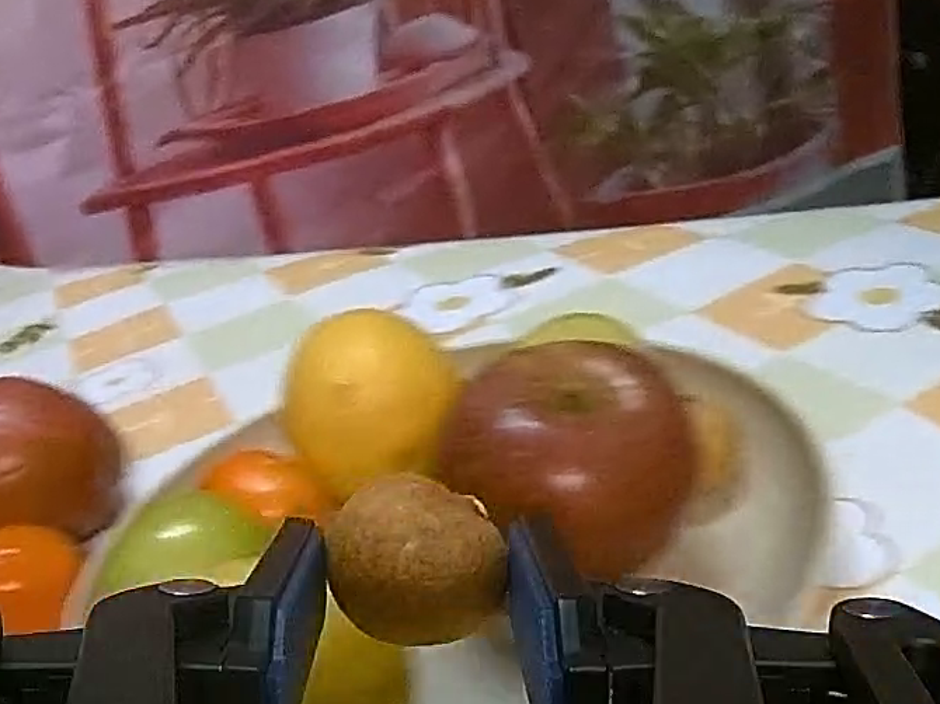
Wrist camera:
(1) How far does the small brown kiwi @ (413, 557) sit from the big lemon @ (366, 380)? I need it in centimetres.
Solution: 15.3 centimetres
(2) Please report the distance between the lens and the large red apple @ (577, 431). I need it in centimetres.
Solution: 22.3 centimetres
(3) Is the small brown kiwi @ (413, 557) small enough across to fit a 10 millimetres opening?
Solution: No
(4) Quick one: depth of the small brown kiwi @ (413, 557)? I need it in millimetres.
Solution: 134 millimetres
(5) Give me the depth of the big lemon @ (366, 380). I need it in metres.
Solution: 0.287 metres
